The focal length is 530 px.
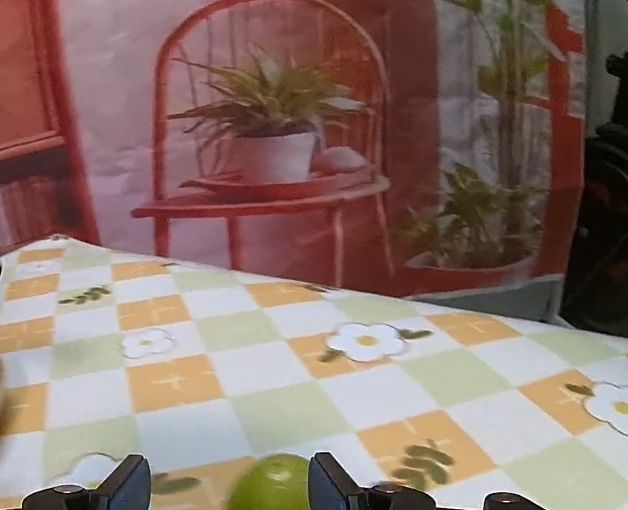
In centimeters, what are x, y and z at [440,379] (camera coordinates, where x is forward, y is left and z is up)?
(31.2, -7.9, -7.3)

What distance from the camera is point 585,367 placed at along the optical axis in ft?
1.05

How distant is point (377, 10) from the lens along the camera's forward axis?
0.86 meters

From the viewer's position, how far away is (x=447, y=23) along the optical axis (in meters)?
0.91

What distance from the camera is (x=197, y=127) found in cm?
83.3

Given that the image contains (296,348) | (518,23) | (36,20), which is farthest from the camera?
(518,23)

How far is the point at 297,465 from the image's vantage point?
18.3cm

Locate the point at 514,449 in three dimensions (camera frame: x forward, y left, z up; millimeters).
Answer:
(248, -107, -95)

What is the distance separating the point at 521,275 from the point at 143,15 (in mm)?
928

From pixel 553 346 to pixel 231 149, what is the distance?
2.105 ft

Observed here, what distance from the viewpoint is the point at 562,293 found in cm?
121.7

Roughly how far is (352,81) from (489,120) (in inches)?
11.82

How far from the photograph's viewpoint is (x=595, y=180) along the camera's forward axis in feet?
3.74

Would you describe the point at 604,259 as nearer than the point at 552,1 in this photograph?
No

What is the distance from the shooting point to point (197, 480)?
9.11 inches

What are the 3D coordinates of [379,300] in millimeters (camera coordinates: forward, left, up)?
(424, -52, -35)

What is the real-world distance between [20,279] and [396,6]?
755 millimetres

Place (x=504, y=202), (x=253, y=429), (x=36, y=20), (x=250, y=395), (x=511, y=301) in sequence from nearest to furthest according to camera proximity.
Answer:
(x=253, y=429) → (x=250, y=395) → (x=36, y=20) → (x=504, y=202) → (x=511, y=301)

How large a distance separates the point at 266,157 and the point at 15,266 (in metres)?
0.47

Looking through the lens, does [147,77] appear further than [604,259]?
No

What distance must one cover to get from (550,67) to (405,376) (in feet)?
3.12

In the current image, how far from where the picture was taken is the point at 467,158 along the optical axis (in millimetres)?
1012

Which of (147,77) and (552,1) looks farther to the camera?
(552,1)
